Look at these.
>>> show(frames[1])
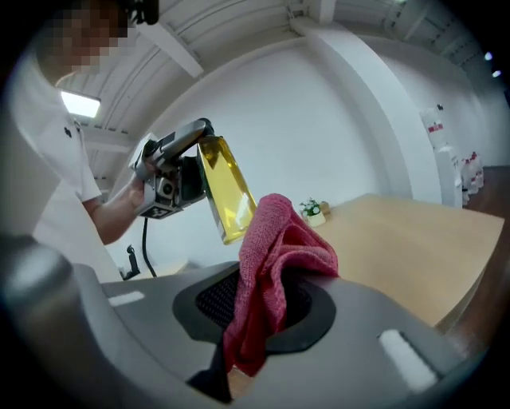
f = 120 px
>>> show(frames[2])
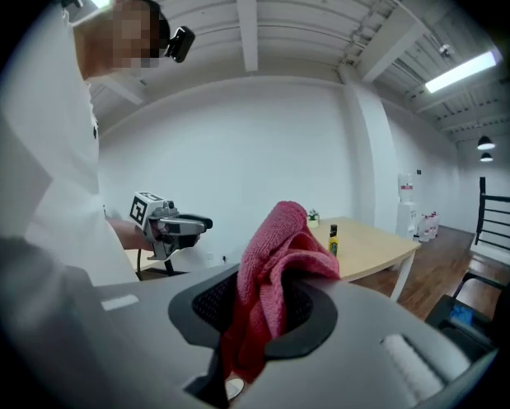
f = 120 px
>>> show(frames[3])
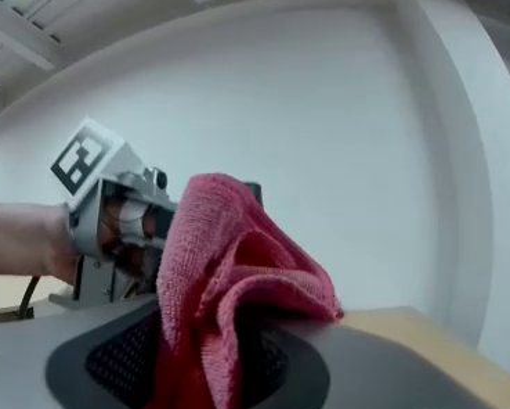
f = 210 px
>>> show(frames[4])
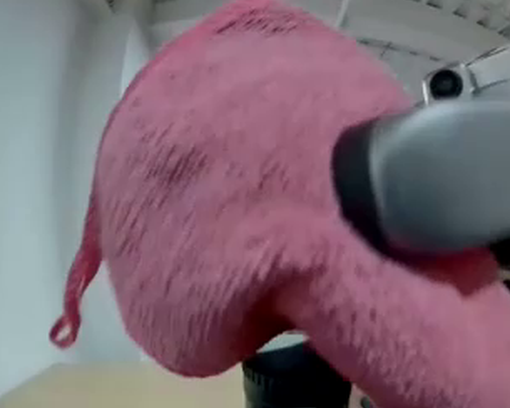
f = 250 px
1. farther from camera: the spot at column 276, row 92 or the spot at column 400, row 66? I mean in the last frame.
the spot at column 400, row 66
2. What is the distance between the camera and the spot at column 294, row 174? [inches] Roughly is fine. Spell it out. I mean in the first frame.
thirty-eight inches
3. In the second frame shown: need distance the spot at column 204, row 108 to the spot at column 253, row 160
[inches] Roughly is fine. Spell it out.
thirty-seven inches
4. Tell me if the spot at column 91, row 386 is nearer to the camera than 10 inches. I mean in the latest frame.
no
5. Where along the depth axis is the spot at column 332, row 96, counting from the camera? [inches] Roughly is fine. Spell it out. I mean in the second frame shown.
forty-seven inches
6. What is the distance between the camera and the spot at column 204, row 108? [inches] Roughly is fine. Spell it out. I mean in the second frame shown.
fifty inches
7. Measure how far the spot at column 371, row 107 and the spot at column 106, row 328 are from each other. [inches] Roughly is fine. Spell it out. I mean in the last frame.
fifty-two inches
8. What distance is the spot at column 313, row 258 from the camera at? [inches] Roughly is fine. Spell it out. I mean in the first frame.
three inches
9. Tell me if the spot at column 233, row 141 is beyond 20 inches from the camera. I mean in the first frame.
yes
